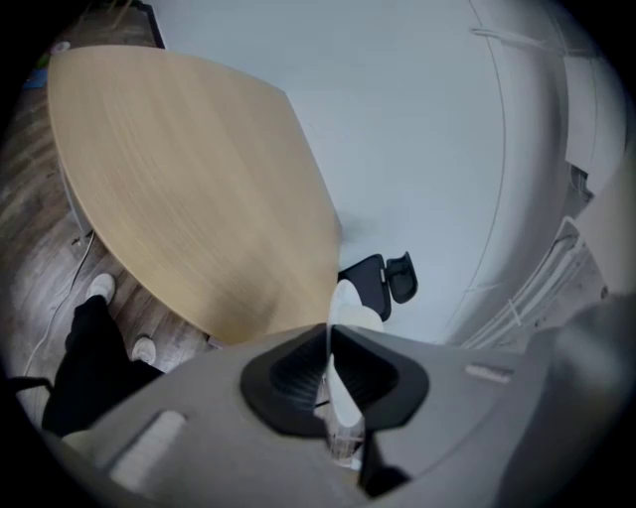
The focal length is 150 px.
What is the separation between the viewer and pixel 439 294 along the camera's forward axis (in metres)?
1.53

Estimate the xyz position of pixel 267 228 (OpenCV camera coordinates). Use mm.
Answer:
(-125, -58, 343)

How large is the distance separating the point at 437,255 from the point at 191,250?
1579 mm

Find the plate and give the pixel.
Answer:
(342, 310)

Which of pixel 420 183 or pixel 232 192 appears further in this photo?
pixel 420 183

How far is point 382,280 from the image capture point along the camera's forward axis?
83.9 centimetres

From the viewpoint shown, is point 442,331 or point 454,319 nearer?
point 454,319

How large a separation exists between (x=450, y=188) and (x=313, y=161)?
909 mm

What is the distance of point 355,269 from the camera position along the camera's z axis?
107.8 centimetres

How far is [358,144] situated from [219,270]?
0.90 metres

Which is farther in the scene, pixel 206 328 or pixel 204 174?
pixel 204 174

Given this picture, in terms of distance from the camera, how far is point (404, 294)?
72.6 centimetres

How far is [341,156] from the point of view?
0.78m

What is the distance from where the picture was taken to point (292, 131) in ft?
1.88

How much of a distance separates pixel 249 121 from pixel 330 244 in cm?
61.2

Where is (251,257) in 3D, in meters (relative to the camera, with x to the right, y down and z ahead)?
(-0.135, 0.009, 0.281)

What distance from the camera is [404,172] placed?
777 millimetres

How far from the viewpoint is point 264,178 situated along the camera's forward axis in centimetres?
35.9
